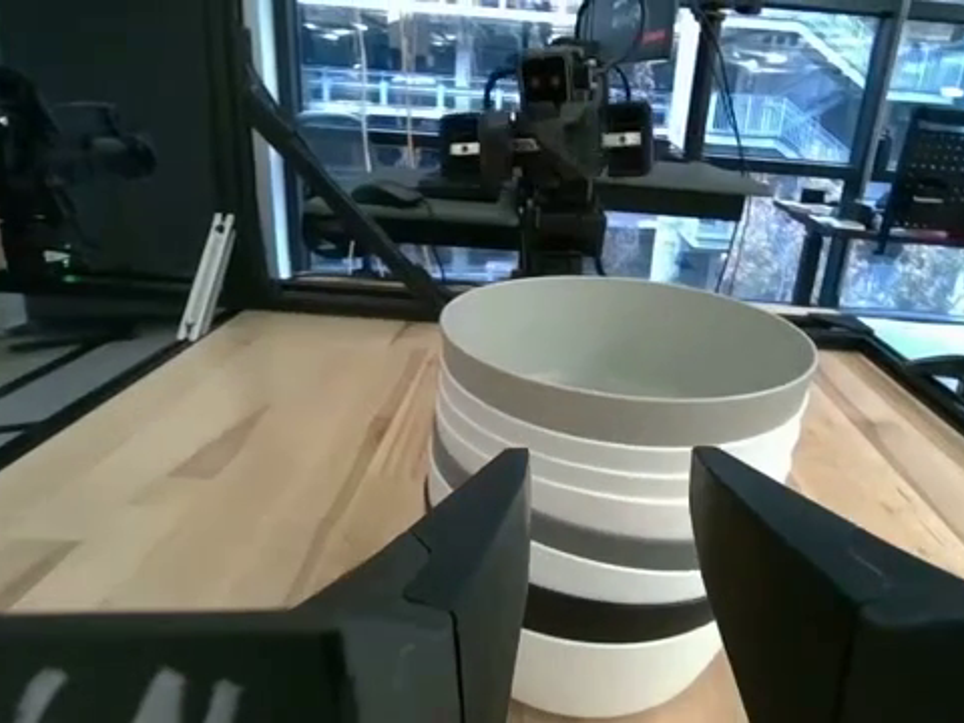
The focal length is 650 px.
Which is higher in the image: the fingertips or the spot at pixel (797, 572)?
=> In the image, the fingertips appear higher than the spot at pixel (797, 572).
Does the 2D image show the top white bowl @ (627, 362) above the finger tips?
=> Yes.
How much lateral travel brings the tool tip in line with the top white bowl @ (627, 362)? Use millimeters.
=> Best guess: 27 millimeters right.
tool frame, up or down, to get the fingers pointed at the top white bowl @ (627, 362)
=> It's down in the gripper's frame.
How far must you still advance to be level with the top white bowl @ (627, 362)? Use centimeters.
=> 22.5 centimeters along the approach axis.
